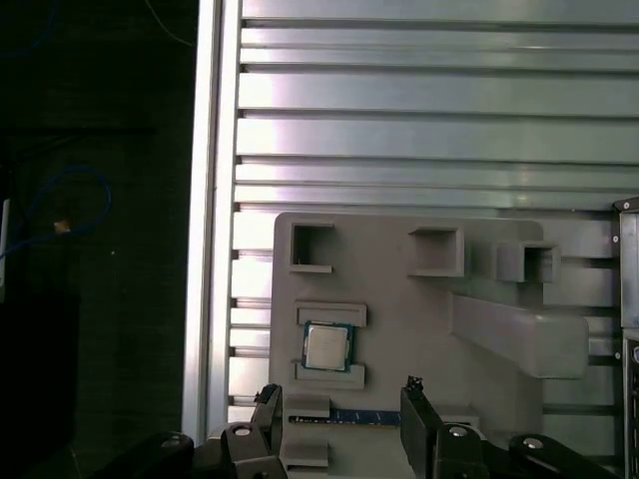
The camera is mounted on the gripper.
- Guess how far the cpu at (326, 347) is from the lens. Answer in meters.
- about 0.305 m
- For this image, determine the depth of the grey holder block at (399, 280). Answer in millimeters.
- about 320 mm
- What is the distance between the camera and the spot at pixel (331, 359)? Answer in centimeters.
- about 30.4 cm
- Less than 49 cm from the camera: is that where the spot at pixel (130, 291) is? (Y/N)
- N
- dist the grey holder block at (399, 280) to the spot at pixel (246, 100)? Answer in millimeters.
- about 200 mm
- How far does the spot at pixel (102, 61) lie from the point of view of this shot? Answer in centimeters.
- about 124.0 cm
